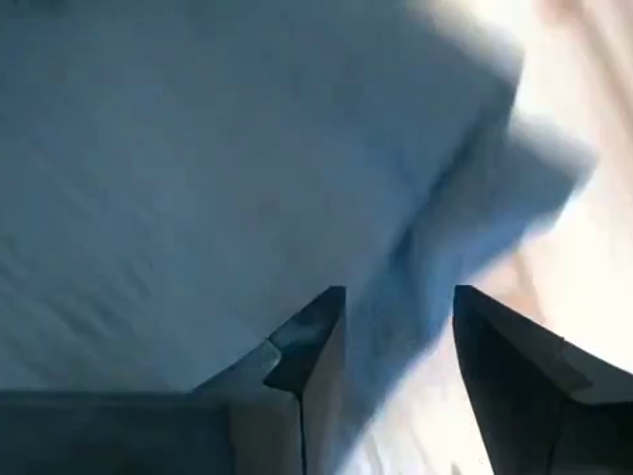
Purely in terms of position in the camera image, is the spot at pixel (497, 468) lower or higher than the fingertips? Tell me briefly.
The spot at pixel (497, 468) is lower in the camera image.
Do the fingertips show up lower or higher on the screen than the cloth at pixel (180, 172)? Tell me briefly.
In the picture, the fingertips appear lower than the cloth at pixel (180, 172).
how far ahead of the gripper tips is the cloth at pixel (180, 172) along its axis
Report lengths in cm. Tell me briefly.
Something like 4.2 centimetres.
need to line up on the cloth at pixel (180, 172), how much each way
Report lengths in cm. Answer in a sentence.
The offset is 7.1 centimetres to the left and 2.7 centimetres up.
